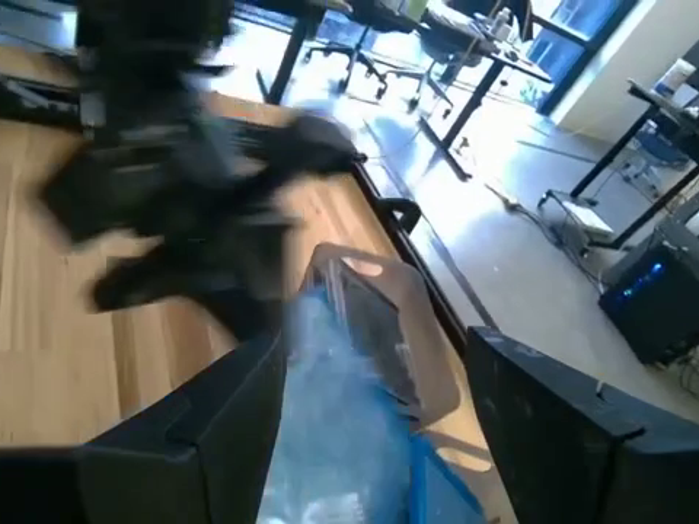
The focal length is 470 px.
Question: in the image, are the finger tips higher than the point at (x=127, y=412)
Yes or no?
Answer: Yes

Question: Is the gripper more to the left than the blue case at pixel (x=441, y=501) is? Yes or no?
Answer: Yes

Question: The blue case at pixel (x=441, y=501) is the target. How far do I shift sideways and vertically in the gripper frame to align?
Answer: 2.8 in to the right, 9.7 in down

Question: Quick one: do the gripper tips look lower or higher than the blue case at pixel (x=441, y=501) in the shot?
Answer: Higher

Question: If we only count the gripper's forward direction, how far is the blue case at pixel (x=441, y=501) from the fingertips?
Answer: About 7.1 in

